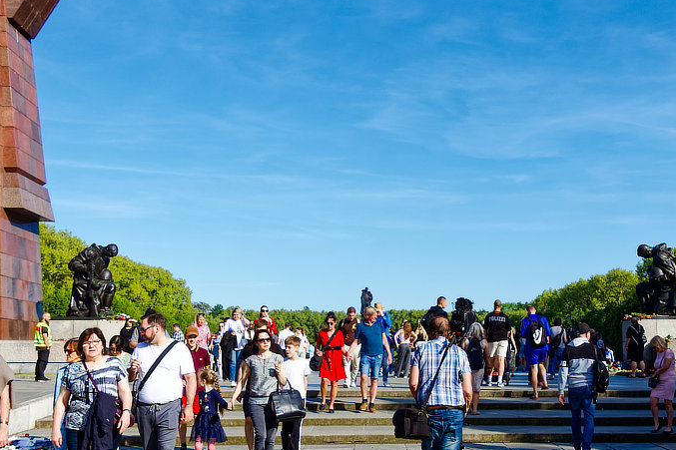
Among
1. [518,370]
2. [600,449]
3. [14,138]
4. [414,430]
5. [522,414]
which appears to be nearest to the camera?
[414,430]

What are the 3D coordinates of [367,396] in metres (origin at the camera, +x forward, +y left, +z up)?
(13.45, -0.57, -3.23)

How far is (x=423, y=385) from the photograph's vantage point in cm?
624

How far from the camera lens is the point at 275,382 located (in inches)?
330

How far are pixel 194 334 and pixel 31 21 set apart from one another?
1847cm

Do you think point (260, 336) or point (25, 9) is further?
point (25, 9)

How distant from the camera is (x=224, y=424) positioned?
1218 cm

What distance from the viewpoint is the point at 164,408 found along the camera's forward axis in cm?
667

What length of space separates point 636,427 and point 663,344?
1858 millimetres

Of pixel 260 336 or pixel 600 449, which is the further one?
pixel 600 449

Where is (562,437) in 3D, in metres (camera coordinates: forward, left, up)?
(10.88, -3.50, -3.32)

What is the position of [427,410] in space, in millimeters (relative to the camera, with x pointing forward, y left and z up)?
(6139, -777, -1608)

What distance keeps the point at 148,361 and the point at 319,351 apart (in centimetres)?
644

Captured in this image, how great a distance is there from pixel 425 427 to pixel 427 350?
26.9 inches

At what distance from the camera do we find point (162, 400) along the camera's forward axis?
262 inches

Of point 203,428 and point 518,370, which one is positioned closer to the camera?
point 203,428

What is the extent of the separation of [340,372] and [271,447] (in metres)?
4.54

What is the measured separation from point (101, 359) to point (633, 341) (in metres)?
18.4

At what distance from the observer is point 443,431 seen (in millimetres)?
6062

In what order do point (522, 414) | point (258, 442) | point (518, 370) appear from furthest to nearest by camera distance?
1. point (518, 370)
2. point (522, 414)
3. point (258, 442)

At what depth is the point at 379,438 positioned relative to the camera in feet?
36.0

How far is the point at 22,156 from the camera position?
2240 centimetres

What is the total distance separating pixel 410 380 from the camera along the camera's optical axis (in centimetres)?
639
